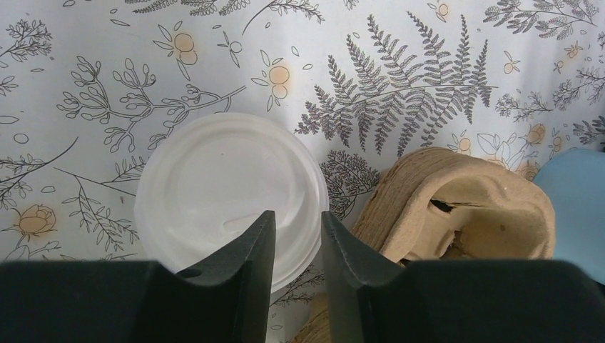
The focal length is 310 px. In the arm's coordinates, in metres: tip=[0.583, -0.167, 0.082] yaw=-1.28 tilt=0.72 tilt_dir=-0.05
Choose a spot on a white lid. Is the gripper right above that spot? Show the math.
White lid: pixel (232, 168)
Going straight down, the gripper lands at: (282, 193)
Offset right in the image: about -0.029 m
Offset up in the image: about 0.016 m
Image right, in the arm's axes = (cos(yaw), sin(yaw)) = (cos(-1.28), sin(-1.28)) = (0.287, -0.958)
Image up, in the arm's axes = (-sin(yaw), cos(yaw)) = (0.958, 0.287)
Move = offset right * image right + offset up * image up = -0.029 * (0.287, -0.958) + 0.016 * (0.958, 0.287) = (0.007, 0.032) m
Goal = tip + move = (0.583, -0.167) + (0.007, 0.032) = (0.590, -0.135) m
Distance to move = sqrt(0.007^2 + 0.032^2) = 0.033 m
Lined up (within 0.02 m)? 0.033 >= 0.02, so no
